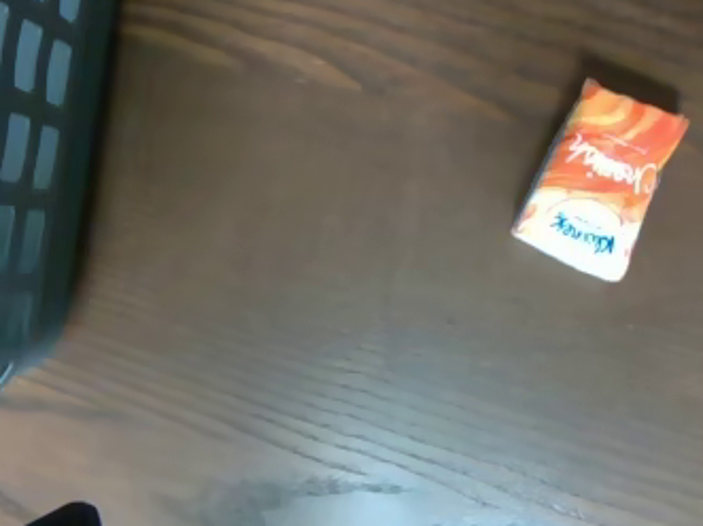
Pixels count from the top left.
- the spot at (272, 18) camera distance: 347 millimetres
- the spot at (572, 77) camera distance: 314 millimetres
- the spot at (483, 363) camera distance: 319 millimetres
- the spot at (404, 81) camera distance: 331 millimetres
